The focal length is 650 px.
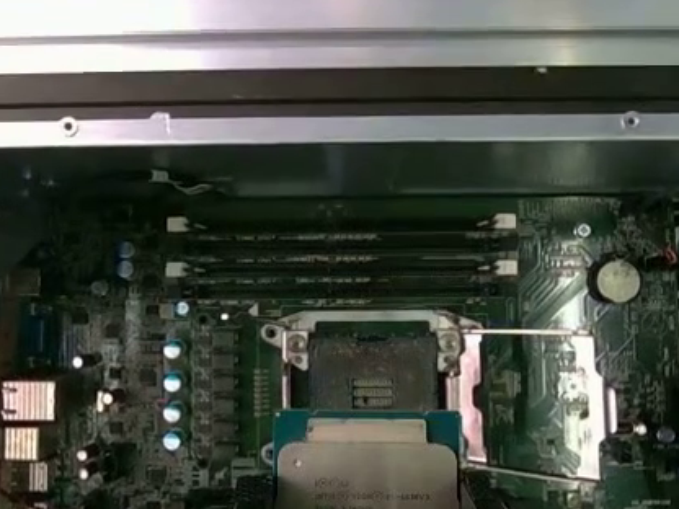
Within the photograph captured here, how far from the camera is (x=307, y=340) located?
29.9cm

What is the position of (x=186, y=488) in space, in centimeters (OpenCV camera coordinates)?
(-7.1, 10.8, 29.9)

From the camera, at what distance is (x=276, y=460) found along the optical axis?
0.155 metres

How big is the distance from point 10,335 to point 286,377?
124mm

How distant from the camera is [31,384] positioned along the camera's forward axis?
27.3 cm

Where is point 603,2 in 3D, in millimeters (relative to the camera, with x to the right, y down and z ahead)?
(134, -129, 329)

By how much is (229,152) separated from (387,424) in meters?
0.081

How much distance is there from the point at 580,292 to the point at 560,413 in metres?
0.057

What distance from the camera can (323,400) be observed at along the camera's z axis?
0.298 metres

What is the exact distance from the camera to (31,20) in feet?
1.078

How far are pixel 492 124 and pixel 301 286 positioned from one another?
0.534 ft

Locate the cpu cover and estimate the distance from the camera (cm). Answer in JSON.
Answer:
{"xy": [536, 397], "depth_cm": 30.1}

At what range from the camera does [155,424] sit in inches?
11.85

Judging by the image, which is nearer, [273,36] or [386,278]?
[386,278]

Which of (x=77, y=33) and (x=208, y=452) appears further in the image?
(x=77, y=33)

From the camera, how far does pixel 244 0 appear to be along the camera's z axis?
0.329m

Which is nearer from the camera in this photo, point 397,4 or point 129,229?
point 129,229

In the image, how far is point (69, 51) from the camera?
0.327 metres
